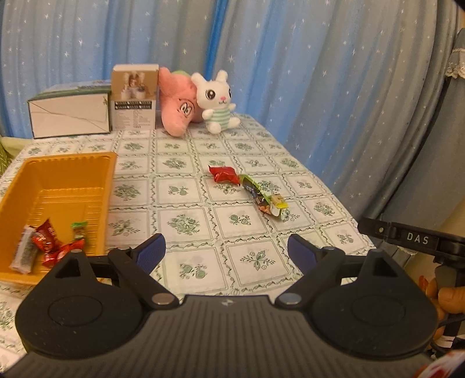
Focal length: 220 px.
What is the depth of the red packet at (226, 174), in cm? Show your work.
True span ≈ 5.8 cm
Endpoints: (210, 173), (238, 176)
Apparent span = √((238 - 210)² + (176 - 173)²) = 28 px
Depth = focal length × true span / apparent span = 220 × 5.8 / 28 = 45.6 cm
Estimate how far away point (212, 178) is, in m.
0.47
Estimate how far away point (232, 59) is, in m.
0.70
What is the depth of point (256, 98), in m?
0.86
